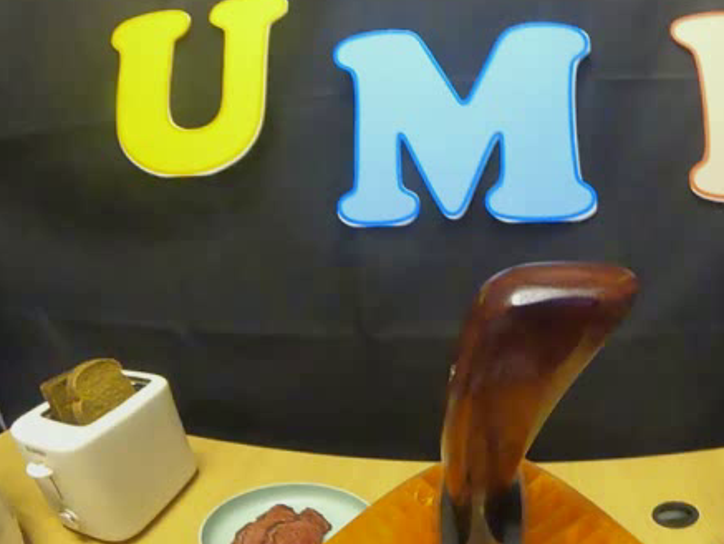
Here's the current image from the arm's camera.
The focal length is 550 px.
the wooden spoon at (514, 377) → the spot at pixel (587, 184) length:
23.2 inches
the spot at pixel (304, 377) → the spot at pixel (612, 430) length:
17.0 inches
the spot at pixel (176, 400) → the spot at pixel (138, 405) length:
10.9 inches
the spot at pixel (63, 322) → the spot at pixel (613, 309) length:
39.3 inches
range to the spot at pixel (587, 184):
23.8 inches
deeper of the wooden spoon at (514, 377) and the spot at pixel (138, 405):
The spot at pixel (138, 405)
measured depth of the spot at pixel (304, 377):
29.3 inches
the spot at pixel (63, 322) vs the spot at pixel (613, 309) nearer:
The spot at pixel (613, 309)
